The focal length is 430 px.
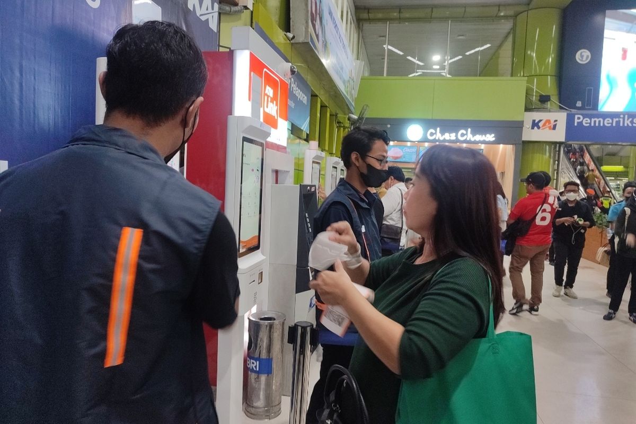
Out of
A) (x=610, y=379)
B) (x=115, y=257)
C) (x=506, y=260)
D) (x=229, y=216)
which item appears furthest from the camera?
(x=506, y=260)

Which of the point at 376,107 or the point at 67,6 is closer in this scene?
the point at 67,6

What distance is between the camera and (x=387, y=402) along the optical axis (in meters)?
1.11

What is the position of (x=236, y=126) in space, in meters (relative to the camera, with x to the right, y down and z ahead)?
(-0.38, -0.40, 2.00)

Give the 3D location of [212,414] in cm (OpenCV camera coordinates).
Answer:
(-23, 45, 96)

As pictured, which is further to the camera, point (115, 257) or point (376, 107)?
point (376, 107)

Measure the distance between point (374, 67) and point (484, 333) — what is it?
15.5m

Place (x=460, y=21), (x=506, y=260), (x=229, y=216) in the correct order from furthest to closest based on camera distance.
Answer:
1. (x=460, y=21)
2. (x=506, y=260)
3. (x=229, y=216)

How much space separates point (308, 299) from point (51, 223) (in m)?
2.45

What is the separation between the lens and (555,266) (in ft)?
20.7

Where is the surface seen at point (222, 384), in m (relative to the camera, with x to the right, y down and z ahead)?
(-0.48, 0.87, 2.18)

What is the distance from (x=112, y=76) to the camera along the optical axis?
878mm

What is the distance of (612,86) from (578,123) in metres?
1.37

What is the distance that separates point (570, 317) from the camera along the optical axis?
17.4 feet

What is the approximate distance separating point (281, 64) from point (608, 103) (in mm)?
9420

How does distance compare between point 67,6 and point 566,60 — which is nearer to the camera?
point 67,6

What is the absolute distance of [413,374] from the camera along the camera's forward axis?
937 mm

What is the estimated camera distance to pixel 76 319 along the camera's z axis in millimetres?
753

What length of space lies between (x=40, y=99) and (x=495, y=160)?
41.3 feet

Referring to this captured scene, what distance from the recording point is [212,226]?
2.68 feet

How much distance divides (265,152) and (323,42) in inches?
141

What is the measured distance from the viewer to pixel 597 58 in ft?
32.8

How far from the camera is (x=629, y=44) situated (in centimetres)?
997
